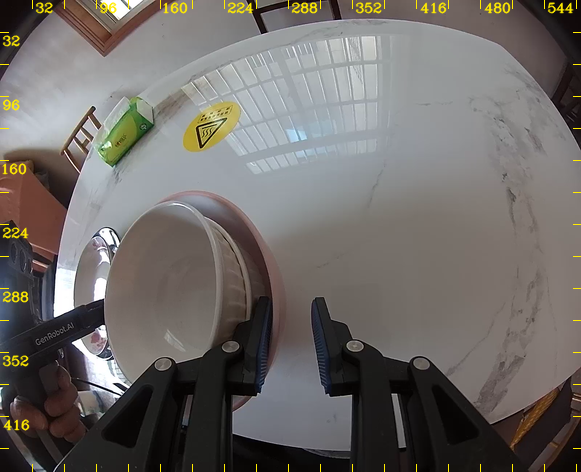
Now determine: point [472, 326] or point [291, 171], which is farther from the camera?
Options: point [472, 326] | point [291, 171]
point [291, 171]
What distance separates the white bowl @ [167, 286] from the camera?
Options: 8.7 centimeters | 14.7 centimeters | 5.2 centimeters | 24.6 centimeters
14.7 centimeters
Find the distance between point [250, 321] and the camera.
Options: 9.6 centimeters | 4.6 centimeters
9.6 centimeters
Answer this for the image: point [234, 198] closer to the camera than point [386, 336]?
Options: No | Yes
No
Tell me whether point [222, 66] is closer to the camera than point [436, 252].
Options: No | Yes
No
